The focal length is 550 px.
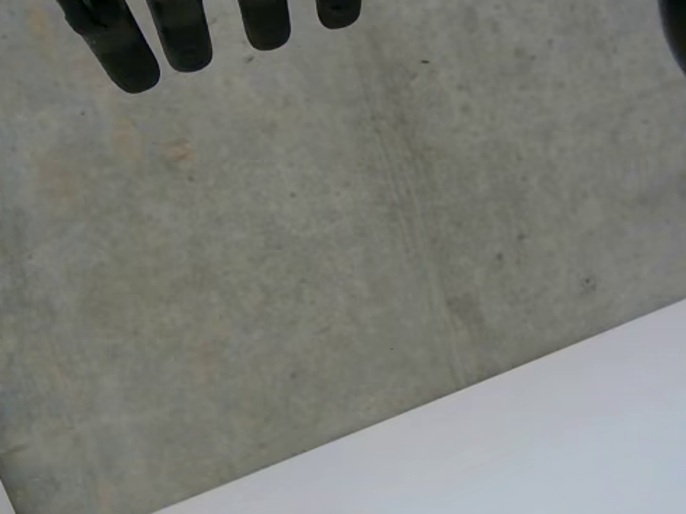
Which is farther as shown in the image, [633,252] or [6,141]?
[633,252]

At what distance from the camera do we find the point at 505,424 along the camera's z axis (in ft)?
2.001

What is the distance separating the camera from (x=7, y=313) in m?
0.634

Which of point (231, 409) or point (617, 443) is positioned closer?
point (617, 443)

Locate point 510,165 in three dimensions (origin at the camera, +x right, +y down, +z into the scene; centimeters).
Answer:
(21.9, -12.0, 71.0)

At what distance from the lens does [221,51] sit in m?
0.634

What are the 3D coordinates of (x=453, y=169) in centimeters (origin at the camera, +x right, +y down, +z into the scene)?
(14.1, -11.3, 69.8)

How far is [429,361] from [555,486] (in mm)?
261

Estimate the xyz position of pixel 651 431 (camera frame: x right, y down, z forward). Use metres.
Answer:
(0.290, 0.164, 0.515)

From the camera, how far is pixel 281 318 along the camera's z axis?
2.250 feet

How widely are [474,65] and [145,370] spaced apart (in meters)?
0.552

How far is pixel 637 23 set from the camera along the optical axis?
0.713m

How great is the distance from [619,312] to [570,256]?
0.113m

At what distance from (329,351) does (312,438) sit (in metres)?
0.114

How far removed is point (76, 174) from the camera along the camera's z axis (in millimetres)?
626

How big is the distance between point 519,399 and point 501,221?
0.225 m

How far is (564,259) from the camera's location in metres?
0.739

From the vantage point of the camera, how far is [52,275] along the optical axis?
2.087ft

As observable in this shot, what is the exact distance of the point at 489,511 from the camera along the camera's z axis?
481 mm

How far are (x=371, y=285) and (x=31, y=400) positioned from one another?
16.56 inches

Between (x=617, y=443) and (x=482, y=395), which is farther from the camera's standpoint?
(x=482, y=395)
